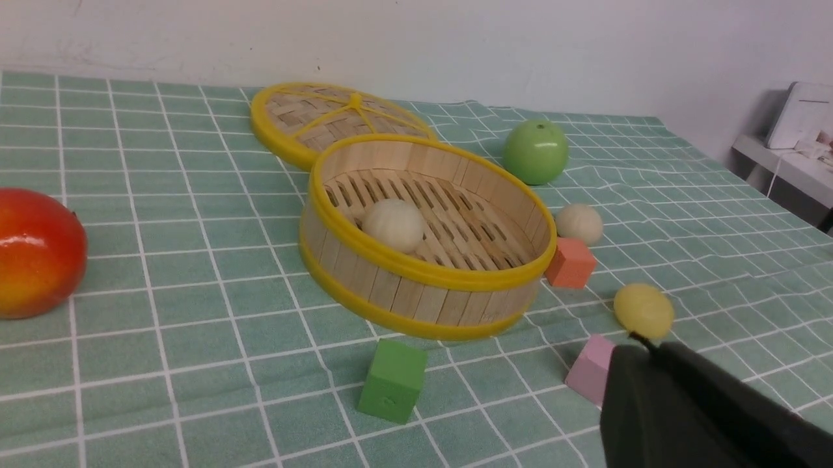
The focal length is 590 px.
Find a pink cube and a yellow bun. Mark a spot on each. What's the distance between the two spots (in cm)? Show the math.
Pink cube: pixel (589, 371), depth ≈ 43.4 cm
Yellow bun: pixel (643, 311), depth ≈ 51.2 cm
Offset in the image plane ≈ 7.8 cm
Depth offset = 51.2 − 43.4 = 7.8 cm
Total distance = √(offset in the image plane² + depth offset²) = √(7.8² + 7.8²) = 11.0 cm
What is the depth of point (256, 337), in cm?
40.3
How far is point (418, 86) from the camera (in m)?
0.85
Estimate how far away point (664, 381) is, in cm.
10.0
